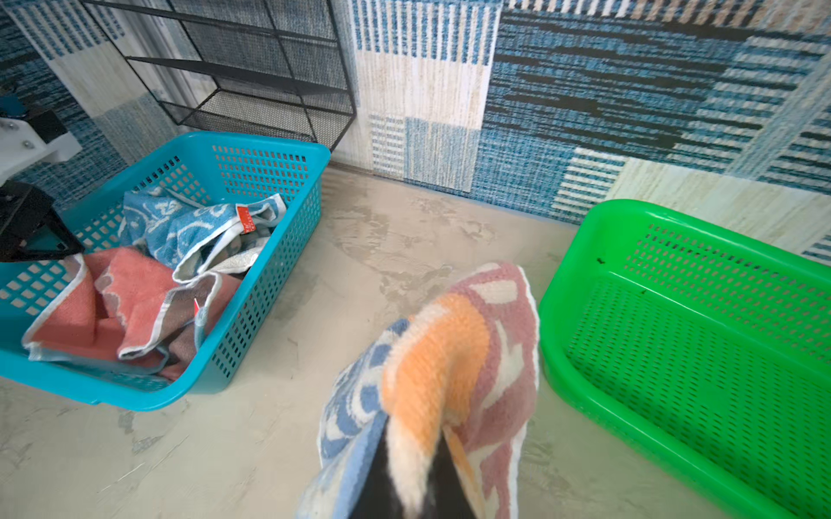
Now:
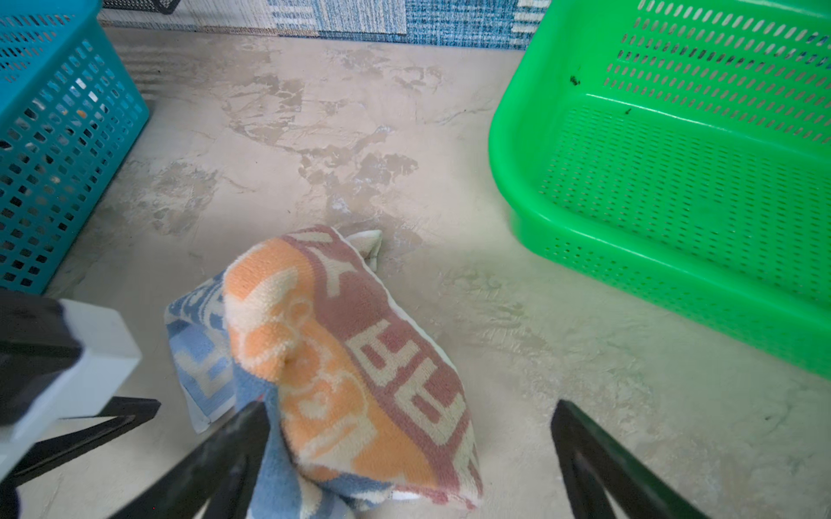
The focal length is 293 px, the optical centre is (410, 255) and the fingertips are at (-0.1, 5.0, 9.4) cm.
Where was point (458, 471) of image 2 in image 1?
out of view
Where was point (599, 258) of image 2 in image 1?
[614, 426]
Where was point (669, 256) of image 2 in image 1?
[669, 441]
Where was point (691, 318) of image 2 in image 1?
[695, 491]
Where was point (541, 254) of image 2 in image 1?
[569, 403]
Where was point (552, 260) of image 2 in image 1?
[578, 410]
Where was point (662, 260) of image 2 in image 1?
[663, 443]
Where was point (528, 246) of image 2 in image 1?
[558, 393]
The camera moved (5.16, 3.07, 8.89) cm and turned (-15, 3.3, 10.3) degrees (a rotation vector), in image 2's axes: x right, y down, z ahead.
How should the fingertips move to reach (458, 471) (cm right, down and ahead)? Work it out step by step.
In image 1: out of view, so can't triangulate
Depth ≈ 15.2 cm
Right of the camera ≈ 2.5 cm
Down from the camera ≈ 10.5 cm
Offset = (right, down, depth) - fingertips = (2.5, 10.5, 15.2) - (-0.1, 5.0, 9.4) = (2.6, 5.5, 5.8) cm
Between the fingers? no
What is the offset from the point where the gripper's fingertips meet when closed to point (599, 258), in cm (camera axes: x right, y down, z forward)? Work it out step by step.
In image 1: (614, 426)
Lens distortion: small, but non-square pixels can throw off triangulation
Depth ≈ 19.5 cm
Right of the camera = (x - centre x) × depth / focal length = (599 - 410) × 19.5 / 293 = 12.6 cm
Down from the camera = (y - centre y) × depth / focal length = (258 - 255) × 19.5 / 293 = 0.2 cm
Offset = (right, down, depth) - fingertips = (12.6, 0.2, 19.5) - (-0.1, 5.0, 9.4) = (12.7, -4.8, 10.1) cm
Between the fingers? no
